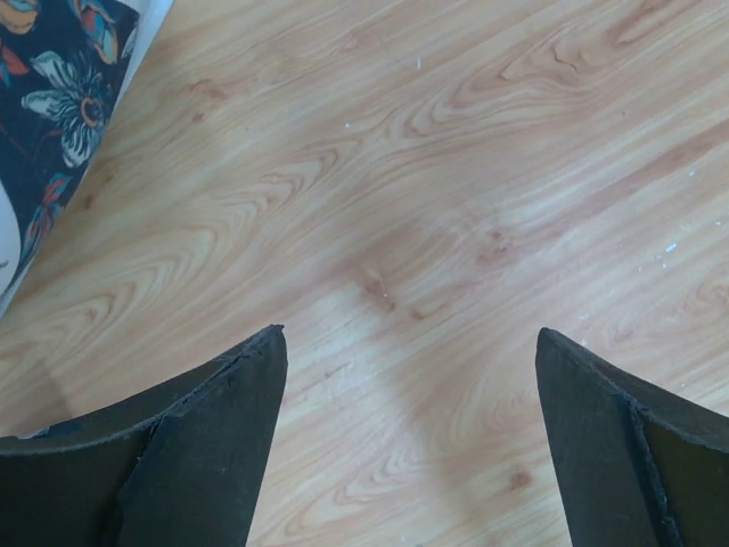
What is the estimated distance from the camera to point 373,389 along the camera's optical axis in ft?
1.15

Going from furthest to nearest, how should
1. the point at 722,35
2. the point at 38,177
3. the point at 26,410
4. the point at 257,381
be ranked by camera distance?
1. the point at 26,410
2. the point at 722,35
3. the point at 38,177
4. the point at 257,381

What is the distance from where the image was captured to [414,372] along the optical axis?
1.138 feet

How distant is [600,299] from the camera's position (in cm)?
33.3

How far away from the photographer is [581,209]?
0.33 meters

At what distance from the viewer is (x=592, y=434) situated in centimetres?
9.8

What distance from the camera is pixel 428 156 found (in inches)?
13.34

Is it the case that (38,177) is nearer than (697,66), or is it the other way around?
(38,177)

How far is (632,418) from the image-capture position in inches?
3.17

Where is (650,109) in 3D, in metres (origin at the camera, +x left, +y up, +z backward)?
(-0.200, 0.114, -0.324)

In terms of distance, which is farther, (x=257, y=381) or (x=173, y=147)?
(x=173, y=147)

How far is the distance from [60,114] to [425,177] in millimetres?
211

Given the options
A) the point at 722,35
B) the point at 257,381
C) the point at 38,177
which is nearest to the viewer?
the point at 257,381

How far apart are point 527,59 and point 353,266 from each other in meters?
0.19

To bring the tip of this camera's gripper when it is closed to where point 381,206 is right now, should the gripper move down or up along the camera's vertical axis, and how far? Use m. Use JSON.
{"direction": "up", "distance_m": 0.065}

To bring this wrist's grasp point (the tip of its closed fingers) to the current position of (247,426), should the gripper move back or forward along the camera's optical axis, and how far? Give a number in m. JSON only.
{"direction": "back", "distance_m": 0.033}

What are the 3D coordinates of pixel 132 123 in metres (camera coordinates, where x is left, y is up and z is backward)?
(0.158, 0.103, -0.354)

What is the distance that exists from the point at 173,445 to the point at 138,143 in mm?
322

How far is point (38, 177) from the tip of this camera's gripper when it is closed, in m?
0.20

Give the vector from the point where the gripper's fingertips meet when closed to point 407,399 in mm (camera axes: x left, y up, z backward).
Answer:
(-17, -71, -200)

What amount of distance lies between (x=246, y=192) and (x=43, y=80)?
127mm

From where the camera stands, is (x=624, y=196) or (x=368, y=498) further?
(x=368, y=498)

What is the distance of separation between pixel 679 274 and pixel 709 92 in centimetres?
12.9

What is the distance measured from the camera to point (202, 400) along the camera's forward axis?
9.1 cm

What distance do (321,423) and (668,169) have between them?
304 millimetres

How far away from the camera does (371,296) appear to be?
347 mm

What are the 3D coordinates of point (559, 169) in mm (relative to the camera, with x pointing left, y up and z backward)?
(-136, 73, -332)
